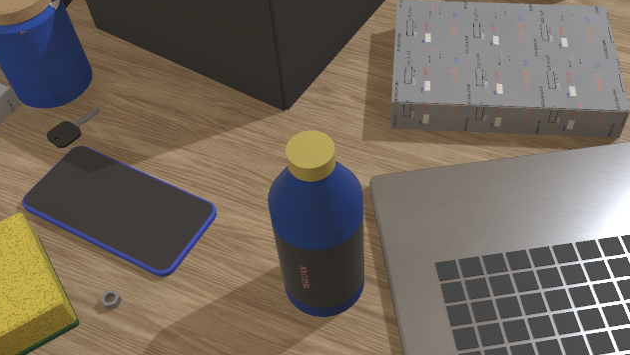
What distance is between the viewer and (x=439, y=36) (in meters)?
0.67

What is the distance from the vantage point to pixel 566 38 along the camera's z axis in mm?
655

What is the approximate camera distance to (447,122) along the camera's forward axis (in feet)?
2.07

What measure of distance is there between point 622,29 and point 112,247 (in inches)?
21.42

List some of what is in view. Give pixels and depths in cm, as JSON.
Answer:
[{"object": "phone", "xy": [121, 210], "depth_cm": 59.9}, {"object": "nut", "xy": [108, 296], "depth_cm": 55.6}, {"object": "sponge", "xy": [8, 290], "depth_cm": 52.4}]

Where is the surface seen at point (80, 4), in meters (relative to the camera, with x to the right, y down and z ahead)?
(-0.258, -0.190, 0.784)

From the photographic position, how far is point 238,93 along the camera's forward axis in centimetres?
68.6

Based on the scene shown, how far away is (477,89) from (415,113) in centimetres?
6.0

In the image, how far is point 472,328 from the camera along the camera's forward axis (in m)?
0.51

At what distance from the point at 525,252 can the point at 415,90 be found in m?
0.18

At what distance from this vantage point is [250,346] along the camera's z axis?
1.723 ft

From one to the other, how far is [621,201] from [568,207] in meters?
0.04

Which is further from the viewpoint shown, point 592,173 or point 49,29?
point 49,29

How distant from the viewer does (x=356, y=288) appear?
20.70 inches

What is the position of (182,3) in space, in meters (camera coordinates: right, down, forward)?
(-0.119, -0.156, 0.636)

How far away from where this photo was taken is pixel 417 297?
52.6 cm
